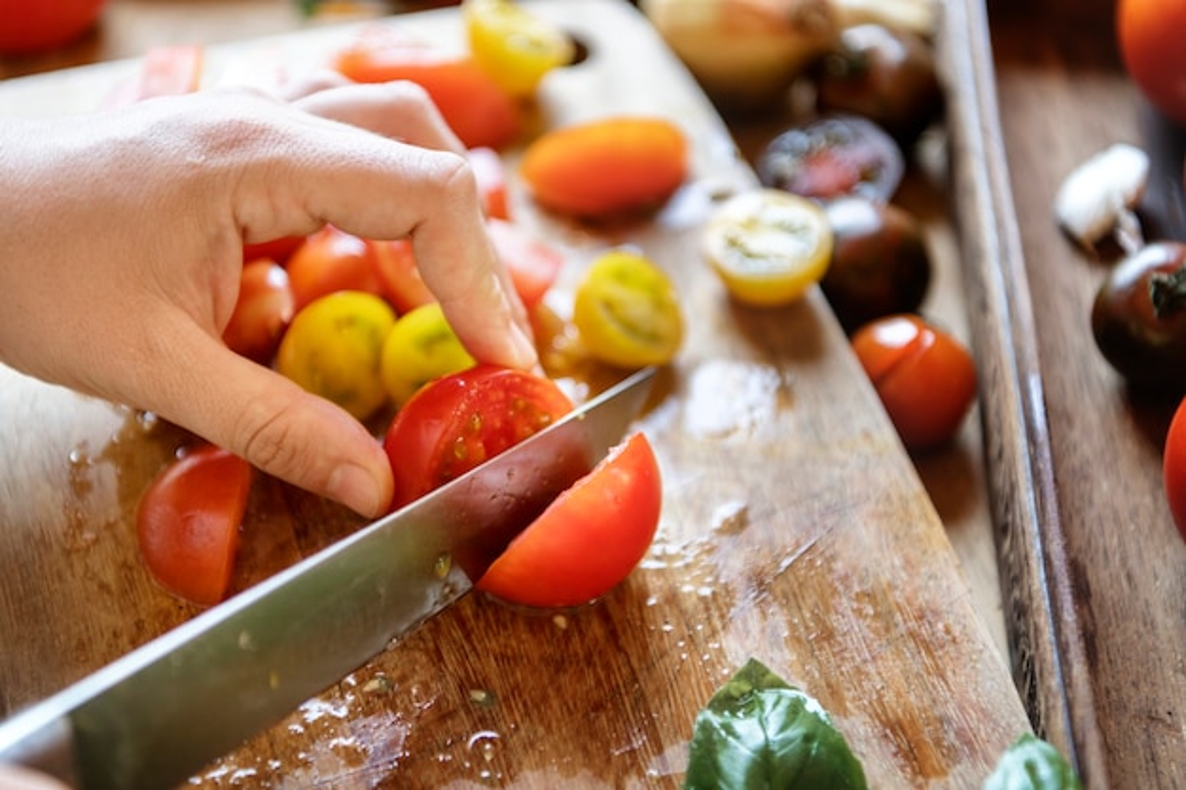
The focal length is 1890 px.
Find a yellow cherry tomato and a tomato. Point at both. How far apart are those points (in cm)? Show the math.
Yellow cherry tomato: at (340, 349), depth ≈ 44.2 cm
Tomato: at (467, 425), depth ≈ 41.8 cm
Gap in the image plane ≈ 3.6 cm
Depth gap = 44.2 - 41.8 = 2.4 cm
Total distance = √(gap in the image plane² + depth gap²) = √(3.6² + 2.4²) = 4.3 cm
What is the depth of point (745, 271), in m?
0.48
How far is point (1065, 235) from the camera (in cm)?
52.0
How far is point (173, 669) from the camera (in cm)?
36.1
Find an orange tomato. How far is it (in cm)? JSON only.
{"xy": [607, 165], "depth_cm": 51.1}
